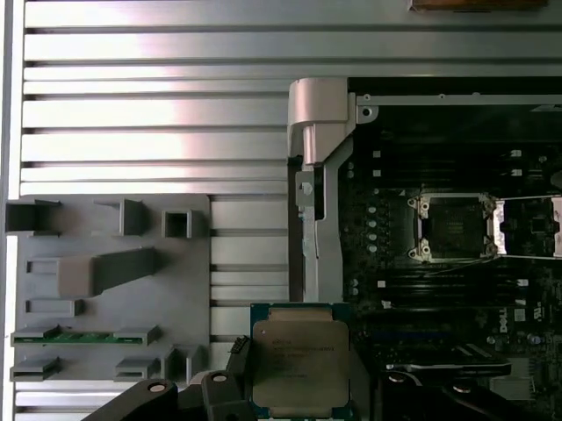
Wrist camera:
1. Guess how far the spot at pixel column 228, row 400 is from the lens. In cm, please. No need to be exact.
Close to 10 cm.
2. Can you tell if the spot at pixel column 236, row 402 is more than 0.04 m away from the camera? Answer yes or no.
yes
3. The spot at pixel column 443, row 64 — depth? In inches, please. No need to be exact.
The depth is 16 in.
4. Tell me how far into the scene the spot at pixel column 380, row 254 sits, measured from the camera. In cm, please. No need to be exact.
I'd estimate 37 cm.
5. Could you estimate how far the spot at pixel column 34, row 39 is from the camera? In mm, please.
Roughly 406 mm from the viewpoint.
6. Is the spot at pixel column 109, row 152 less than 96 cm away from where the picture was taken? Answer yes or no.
yes
